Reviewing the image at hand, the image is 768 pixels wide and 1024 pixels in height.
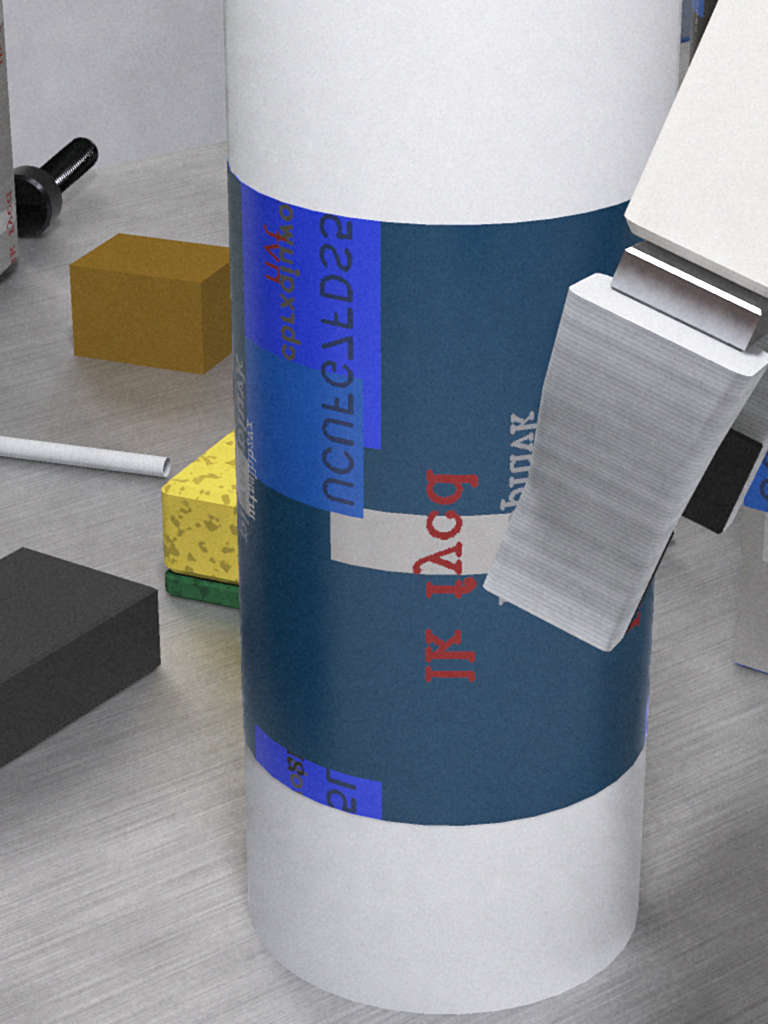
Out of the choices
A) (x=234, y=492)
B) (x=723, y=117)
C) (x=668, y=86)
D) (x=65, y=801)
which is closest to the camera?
(x=723, y=117)

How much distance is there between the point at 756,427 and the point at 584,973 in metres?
0.122

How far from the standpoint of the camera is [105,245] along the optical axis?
2.508ft

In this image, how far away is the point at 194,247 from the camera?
0.763m

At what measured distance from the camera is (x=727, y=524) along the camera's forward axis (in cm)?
40.5

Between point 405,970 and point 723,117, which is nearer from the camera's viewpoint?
point 723,117

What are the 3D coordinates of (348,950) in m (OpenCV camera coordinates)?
(-0.006, 0.080, 0.458)

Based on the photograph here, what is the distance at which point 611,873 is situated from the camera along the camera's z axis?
1.520 ft

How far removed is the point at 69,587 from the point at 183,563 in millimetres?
43

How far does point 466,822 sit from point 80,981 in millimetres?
82

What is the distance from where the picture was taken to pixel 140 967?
18.57 inches

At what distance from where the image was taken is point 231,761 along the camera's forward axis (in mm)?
541

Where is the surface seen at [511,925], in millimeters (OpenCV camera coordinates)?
(23, 74, 452)

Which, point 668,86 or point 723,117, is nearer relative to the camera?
point 723,117

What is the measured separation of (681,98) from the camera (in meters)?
0.322

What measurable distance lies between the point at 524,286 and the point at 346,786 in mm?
98

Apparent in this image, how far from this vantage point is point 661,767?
1.766 feet
